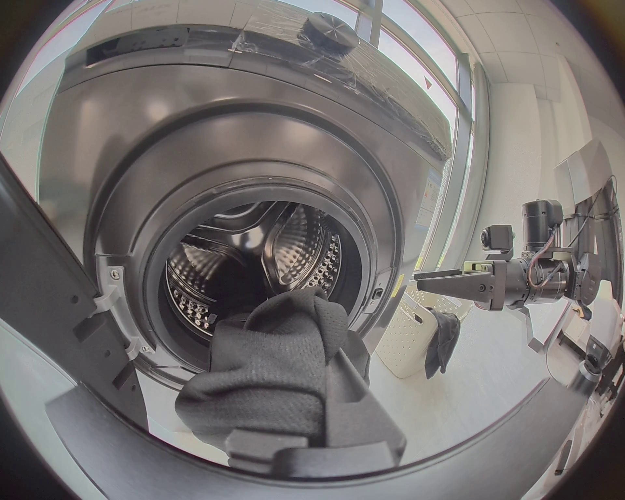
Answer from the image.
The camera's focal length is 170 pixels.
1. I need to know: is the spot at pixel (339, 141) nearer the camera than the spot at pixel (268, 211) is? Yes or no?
yes
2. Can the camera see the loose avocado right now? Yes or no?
no
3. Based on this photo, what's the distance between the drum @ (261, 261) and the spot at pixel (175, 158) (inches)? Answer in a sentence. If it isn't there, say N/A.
I'd say 15.5in.
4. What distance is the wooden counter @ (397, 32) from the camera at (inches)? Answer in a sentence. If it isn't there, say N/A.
N/A
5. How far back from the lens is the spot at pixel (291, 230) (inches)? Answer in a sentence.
That's 20.2in.
